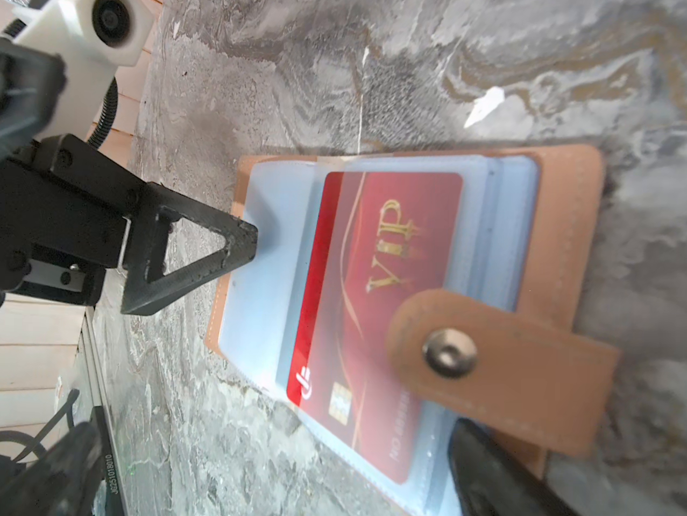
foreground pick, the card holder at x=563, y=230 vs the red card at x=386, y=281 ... the card holder
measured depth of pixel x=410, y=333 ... 3.1 inches
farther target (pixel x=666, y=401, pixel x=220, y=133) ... pixel x=220, y=133
